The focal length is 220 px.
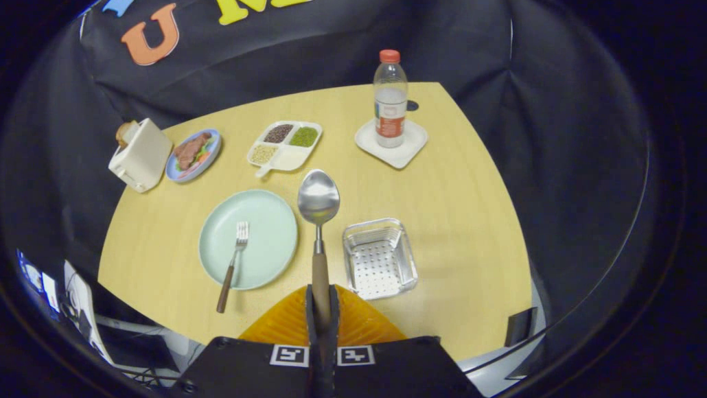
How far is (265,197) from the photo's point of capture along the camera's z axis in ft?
1.288

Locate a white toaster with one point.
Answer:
(141, 154)

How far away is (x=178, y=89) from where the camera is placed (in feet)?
1.927

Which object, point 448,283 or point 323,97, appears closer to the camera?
point 448,283

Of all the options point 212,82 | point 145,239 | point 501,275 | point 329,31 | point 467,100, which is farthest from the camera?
point 467,100

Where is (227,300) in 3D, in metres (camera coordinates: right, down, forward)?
(-0.210, 0.205, 0.297)

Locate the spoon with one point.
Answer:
(318, 202)

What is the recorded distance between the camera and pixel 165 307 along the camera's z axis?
0.273 meters

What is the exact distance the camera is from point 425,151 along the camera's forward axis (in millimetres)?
443

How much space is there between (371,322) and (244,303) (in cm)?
30.3

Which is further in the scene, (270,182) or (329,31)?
(329,31)

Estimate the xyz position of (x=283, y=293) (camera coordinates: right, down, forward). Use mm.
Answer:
(-105, 171, 305)

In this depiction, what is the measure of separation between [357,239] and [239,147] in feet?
1.427

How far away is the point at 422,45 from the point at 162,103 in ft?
3.685

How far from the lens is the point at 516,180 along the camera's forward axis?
72.9cm

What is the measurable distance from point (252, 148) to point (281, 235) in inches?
10.92

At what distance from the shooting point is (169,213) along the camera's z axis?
0.413m

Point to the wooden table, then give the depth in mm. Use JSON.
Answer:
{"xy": [455, 213], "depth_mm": 357}

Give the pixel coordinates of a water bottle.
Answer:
(391, 99)

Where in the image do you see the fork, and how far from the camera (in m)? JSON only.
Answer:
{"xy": [233, 263], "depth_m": 0.316}

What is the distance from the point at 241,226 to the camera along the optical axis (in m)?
0.374

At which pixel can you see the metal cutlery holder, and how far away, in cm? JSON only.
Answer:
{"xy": [379, 257], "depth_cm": 32.0}

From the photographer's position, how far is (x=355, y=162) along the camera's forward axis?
44.4 centimetres
